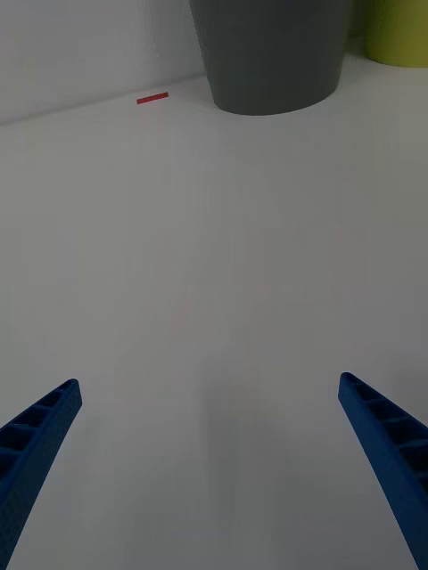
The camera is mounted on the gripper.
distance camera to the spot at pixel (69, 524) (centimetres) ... 15.8
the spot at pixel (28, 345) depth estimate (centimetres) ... 23.2
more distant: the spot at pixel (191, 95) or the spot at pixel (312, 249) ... spot at pixel (191, 95)
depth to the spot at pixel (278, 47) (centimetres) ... 34.4
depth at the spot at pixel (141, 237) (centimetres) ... 28.7
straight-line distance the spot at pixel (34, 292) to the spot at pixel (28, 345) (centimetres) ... 5.0
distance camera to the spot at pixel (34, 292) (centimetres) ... 26.5
